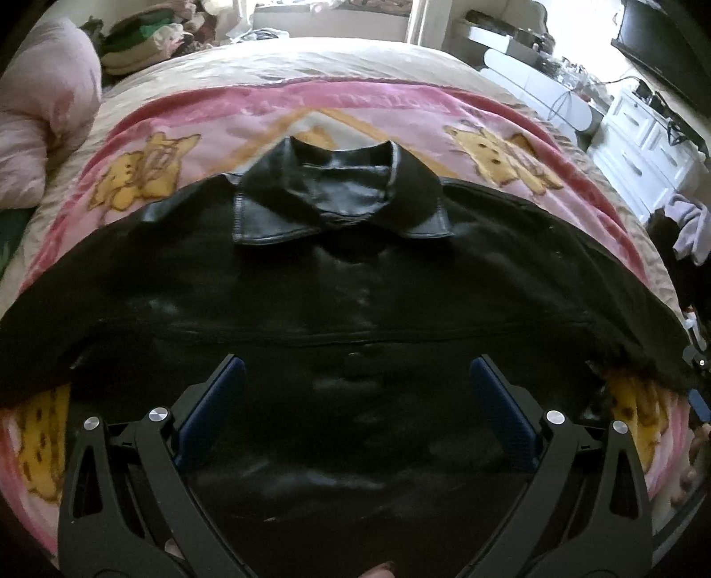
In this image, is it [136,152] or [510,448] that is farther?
[136,152]

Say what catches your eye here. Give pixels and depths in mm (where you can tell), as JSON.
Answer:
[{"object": "pink duvet", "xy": [43, 116]}, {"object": "pink cartoon blanket", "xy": [337, 112], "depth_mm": 379}, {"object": "black leather jacket", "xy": [356, 285], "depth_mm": 203}]

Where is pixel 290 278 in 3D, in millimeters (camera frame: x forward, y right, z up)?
(201, -48, 4)

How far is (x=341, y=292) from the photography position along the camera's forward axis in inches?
7.83

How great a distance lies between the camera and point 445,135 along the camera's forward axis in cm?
36.0

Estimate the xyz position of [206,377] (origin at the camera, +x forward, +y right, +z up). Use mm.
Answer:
(155, -99, -62)

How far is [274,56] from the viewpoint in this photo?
2.245 feet

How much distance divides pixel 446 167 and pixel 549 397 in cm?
28.3

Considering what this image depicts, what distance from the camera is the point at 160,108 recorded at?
37.9 cm

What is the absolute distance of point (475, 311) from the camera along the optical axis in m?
0.20

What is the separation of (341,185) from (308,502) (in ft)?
0.88

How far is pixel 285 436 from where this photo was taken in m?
0.14

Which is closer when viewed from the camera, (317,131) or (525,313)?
(525,313)

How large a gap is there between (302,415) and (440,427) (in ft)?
0.29

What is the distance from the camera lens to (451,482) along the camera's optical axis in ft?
0.42

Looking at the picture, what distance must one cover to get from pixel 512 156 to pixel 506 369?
36.1 centimetres

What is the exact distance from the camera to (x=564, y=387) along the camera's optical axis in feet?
0.53

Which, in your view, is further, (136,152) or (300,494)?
(136,152)
